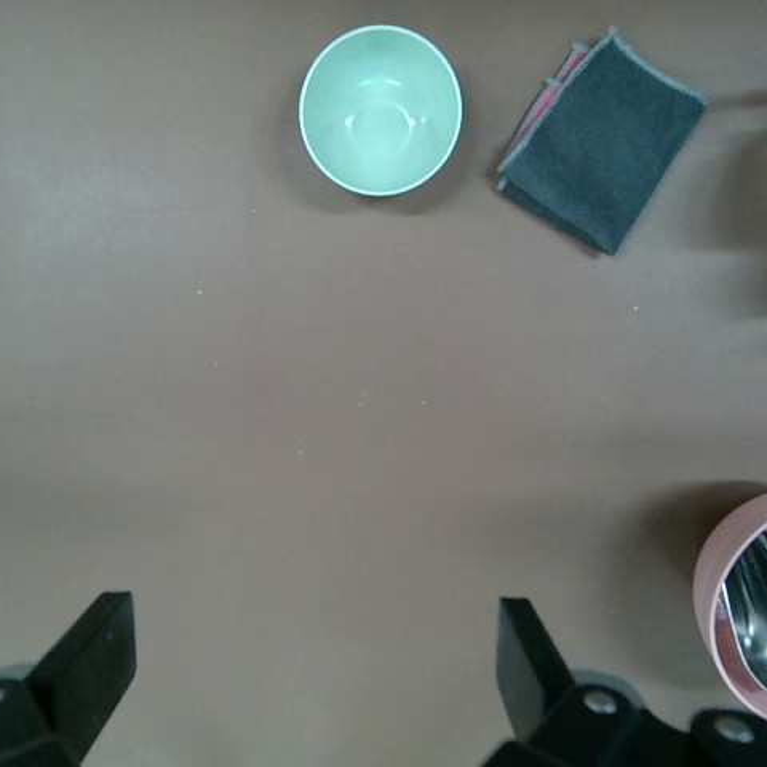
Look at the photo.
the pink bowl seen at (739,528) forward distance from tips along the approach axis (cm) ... 30
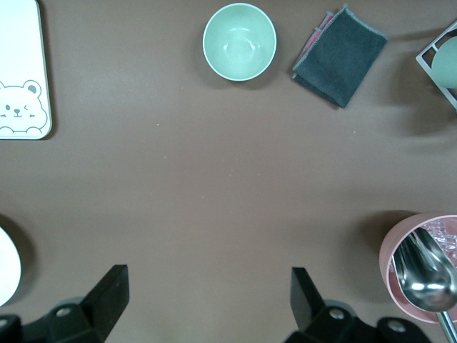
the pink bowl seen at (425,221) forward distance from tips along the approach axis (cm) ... 27
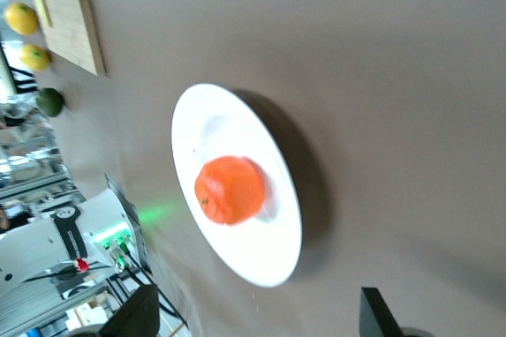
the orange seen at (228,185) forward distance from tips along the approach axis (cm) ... 16
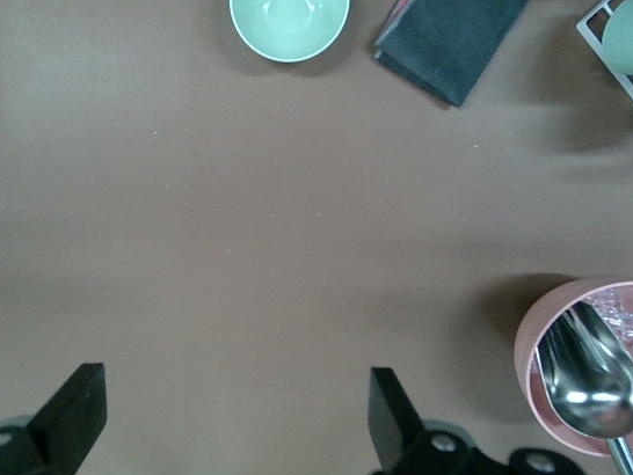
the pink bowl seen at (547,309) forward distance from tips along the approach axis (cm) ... 30
